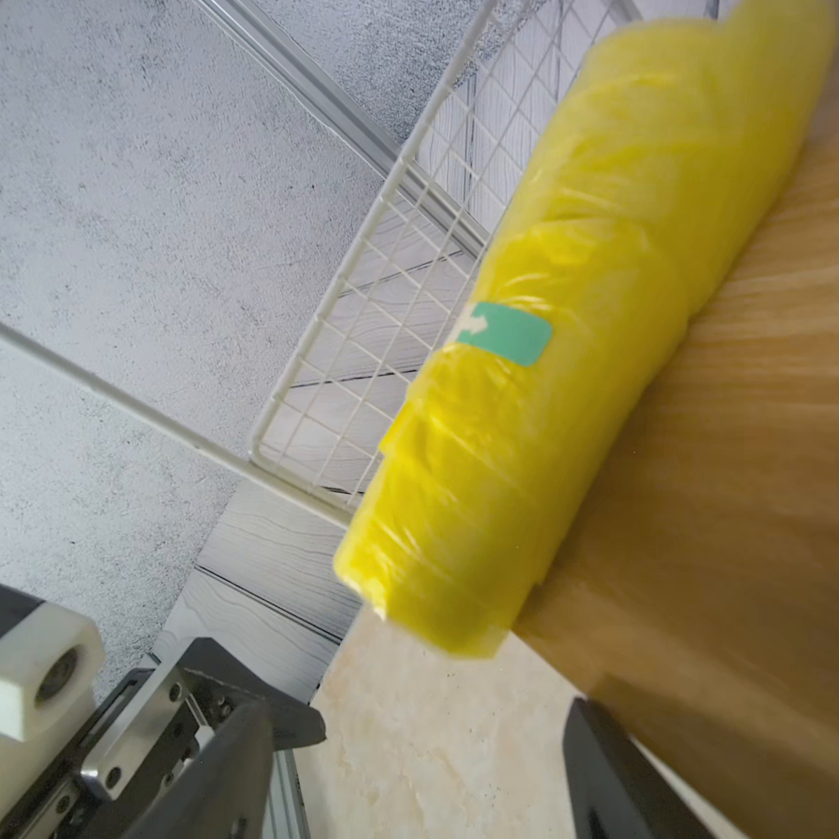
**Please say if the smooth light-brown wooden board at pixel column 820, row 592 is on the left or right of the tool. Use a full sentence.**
In the photo, the smooth light-brown wooden board at pixel column 820, row 592 is found to the right of the gripper.

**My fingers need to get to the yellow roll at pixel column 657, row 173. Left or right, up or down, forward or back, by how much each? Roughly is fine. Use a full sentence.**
Getting the fingertips onto the yellow roll requires moving 47 mm right, 91 mm up and 46 mm forward.

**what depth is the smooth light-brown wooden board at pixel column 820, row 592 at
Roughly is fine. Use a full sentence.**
Measured from the camera, the smooth light-brown wooden board at pixel column 820, row 592 is 73 mm away.

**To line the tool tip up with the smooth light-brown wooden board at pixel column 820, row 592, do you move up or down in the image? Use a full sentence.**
In the wrist camera frame, the gripper points at the smooth light-brown wooden board at pixel column 820, row 592 by going up.

